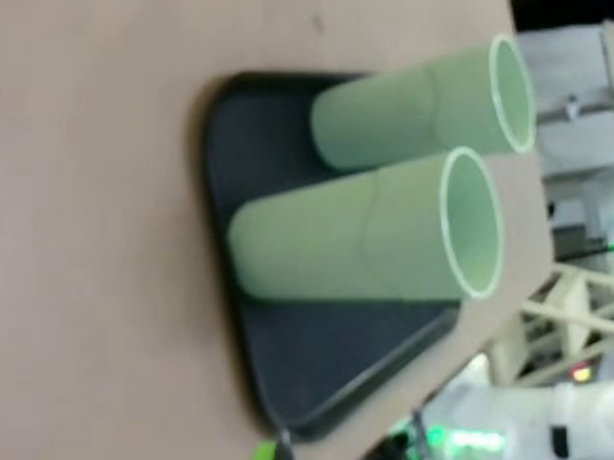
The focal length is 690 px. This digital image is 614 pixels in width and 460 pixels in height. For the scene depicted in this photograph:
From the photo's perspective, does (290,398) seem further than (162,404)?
Yes

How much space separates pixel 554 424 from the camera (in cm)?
90.2

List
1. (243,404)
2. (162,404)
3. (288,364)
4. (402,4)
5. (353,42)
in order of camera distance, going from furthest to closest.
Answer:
(402,4) → (353,42) → (288,364) → (243,404) → (162,404)

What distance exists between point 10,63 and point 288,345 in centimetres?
26.9

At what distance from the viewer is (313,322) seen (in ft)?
1.70

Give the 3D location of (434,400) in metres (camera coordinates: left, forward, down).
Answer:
(-0.183, 0.992, 0.254)

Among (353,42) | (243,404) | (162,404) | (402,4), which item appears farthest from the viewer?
(402,4)

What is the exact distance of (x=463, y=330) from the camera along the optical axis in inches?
28.92

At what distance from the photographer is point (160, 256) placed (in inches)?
15.98

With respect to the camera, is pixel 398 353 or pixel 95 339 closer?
pixel 95 339

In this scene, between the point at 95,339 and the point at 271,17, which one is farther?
the point at 271,17

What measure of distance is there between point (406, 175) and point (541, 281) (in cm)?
68.6

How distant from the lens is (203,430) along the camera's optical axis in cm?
41.7

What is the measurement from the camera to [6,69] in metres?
0.33

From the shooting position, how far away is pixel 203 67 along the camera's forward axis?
17.69 inches

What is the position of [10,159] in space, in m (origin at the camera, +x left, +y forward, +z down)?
(0.151, 0.328, -0.033)

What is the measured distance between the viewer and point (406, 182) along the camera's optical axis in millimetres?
370

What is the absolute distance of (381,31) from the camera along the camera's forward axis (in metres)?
0.66

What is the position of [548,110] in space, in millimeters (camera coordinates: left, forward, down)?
(-934, 2546, -464)

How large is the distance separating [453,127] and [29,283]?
11.46 inches

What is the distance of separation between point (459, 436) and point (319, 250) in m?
0.65

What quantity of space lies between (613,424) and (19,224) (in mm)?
822

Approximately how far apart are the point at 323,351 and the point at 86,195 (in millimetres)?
234
